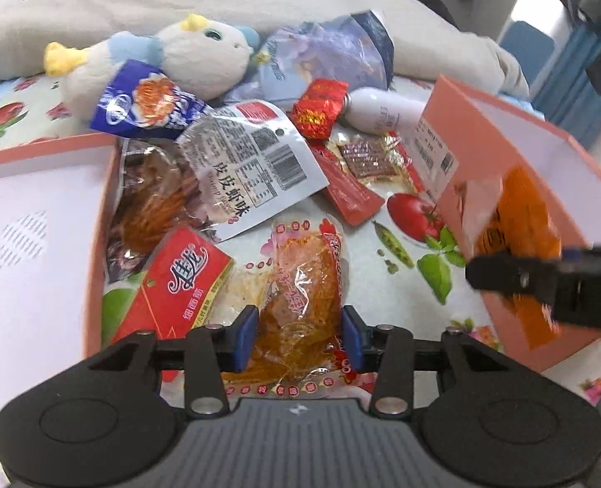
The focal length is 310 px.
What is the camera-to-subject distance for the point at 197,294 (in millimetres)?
184

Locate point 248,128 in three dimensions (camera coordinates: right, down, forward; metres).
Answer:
(-0.043, -0.095, 0.242)

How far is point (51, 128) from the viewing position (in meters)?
0.27

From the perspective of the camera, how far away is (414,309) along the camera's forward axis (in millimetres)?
237

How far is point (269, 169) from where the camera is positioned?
9.87 inches

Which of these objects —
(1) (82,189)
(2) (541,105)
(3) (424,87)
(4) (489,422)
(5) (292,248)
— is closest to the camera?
(4) (489,422)

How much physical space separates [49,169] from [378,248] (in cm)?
33.0

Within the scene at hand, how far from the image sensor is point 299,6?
0.50 metres

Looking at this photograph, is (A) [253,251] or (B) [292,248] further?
(A) [253,251]

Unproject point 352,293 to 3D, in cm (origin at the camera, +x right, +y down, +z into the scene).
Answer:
(4.0, 3.7, 23.5)

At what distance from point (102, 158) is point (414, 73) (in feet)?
2.02

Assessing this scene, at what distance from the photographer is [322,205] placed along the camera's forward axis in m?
0.28

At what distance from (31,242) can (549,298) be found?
1.080 ft

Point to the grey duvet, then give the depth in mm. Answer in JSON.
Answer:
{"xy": [225, 15], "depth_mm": 407}

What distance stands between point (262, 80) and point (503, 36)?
200.3 centimetres

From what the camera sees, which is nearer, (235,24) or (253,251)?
(253,251)

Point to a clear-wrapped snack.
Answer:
(300,282)

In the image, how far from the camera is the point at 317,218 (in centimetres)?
27.4

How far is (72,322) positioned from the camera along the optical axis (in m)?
0.16
